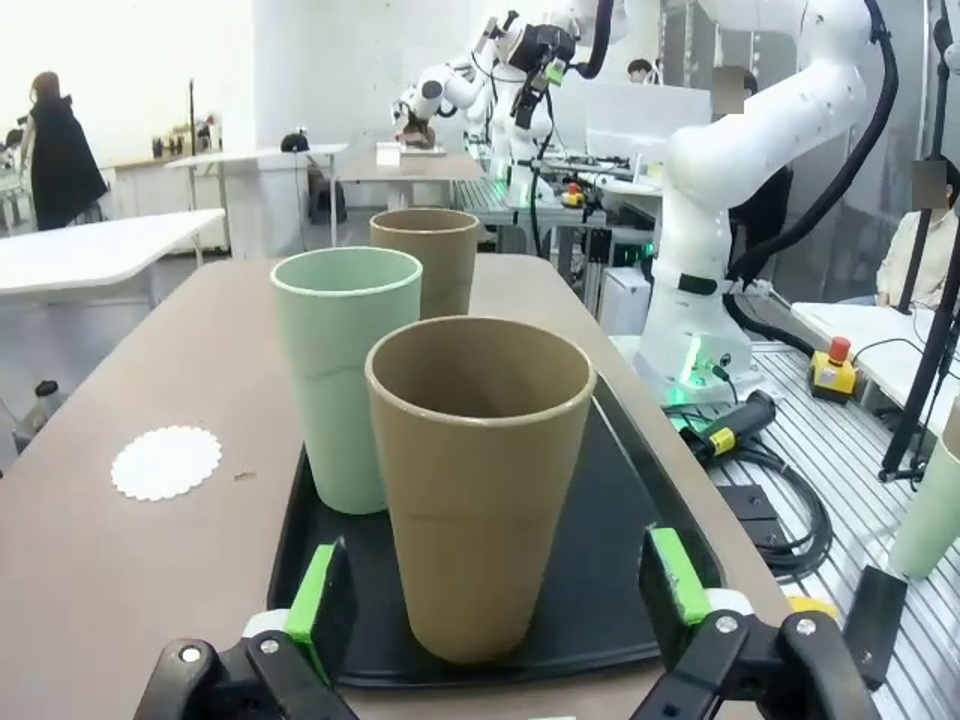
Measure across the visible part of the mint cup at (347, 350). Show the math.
True size: about 17.3 cm
Opposite edges: (347, 248), (347, 513)
Apparent size = 513 - 248 = 265 px
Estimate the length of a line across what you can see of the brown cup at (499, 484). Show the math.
True size: about 7.2 cm
Opposite edges: (388, 501), (572, 473)
Apparent size = sqrt((572 - 388)^2 + (501 - 473)^2) = 186 px
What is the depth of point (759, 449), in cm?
67.1
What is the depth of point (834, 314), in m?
0.985
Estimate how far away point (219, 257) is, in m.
3.687
